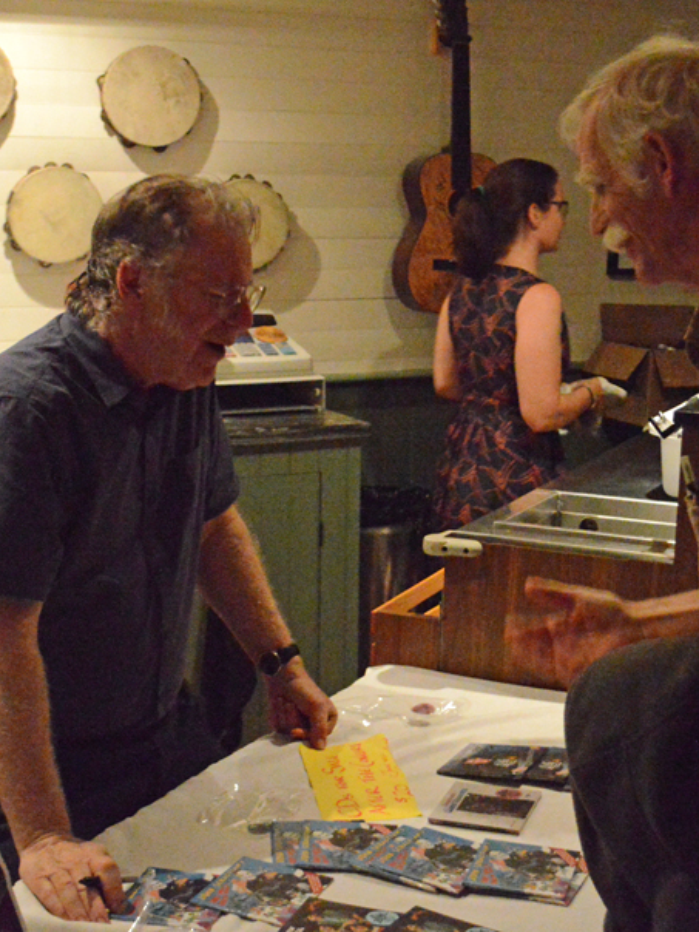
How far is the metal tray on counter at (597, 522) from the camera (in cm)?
248.0
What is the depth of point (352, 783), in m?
1.779
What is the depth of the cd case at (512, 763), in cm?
182.2
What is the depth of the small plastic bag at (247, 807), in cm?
170.2
